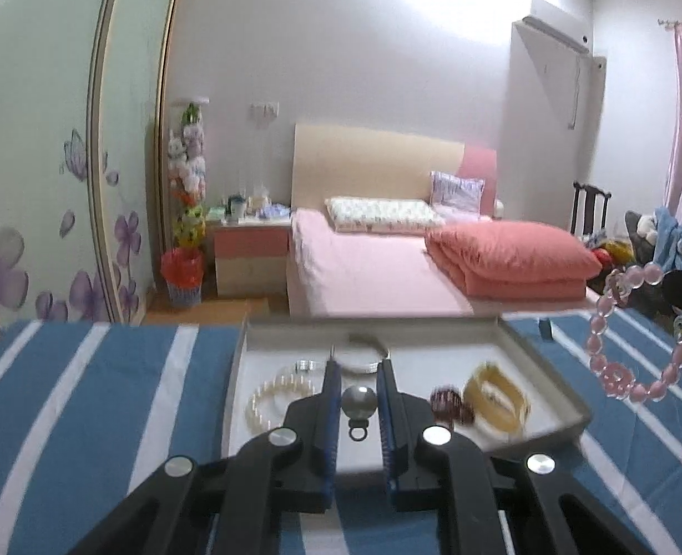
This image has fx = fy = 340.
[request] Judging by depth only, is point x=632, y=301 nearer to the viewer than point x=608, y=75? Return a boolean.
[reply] True
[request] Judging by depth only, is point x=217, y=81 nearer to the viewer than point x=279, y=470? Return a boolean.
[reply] False
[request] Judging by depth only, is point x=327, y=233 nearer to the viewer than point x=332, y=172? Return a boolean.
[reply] True
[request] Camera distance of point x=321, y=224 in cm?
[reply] ~193cm.
